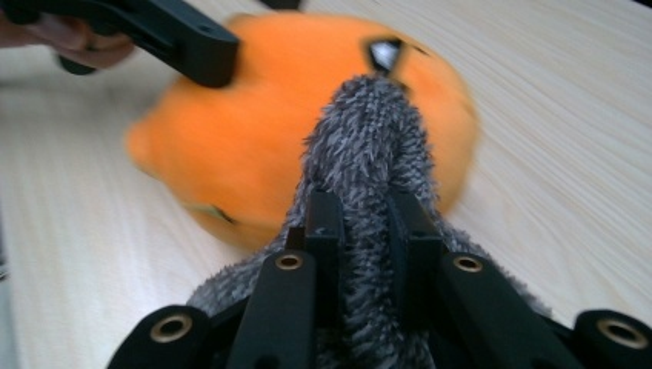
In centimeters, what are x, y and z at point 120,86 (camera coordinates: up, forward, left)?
(7.4, 25.1, 15.5)

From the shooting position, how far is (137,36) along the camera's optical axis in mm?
119

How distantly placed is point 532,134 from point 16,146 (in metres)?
0.348

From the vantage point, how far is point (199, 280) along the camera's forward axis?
0.167 meters

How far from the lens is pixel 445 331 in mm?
64

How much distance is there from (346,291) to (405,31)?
0.299m

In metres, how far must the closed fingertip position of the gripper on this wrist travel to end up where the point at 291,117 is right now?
0.036

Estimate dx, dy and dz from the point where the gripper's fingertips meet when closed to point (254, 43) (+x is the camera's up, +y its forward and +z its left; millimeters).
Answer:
(69, 37, 41)

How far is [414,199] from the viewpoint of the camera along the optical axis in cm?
8.6

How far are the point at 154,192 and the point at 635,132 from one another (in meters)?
0.335

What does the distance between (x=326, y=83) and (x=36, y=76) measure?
0.869 ft

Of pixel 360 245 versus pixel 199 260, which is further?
pixel 199 260

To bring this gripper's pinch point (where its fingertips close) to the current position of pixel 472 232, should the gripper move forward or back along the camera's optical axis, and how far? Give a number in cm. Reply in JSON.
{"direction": "forward", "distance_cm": 7.7}

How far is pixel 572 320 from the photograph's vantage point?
0.162 m

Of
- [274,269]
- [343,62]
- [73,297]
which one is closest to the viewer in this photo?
[274,269]

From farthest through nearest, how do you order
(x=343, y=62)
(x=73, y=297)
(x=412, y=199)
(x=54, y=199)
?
(x=54, y=199)
(x=73, y=297)
(x=343, y=62)
(x=412, y=199)

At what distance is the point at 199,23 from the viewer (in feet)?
0.375

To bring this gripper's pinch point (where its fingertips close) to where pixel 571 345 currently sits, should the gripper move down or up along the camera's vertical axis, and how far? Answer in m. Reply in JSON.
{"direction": "down", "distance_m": 0.020}

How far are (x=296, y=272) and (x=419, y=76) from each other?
93 mm

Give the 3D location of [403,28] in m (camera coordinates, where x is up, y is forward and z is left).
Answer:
(0.148, 0.317, -0.074)

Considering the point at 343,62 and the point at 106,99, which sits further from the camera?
the point at 106,99

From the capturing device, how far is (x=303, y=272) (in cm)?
6.4

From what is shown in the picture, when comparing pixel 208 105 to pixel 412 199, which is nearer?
pixel 412 199

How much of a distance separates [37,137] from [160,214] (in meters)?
0.111

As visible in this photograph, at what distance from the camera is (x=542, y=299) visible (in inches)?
6.63

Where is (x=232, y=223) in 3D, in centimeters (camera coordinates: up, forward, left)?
(-1.6, 13.3, 3.7)

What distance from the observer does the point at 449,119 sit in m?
0.118
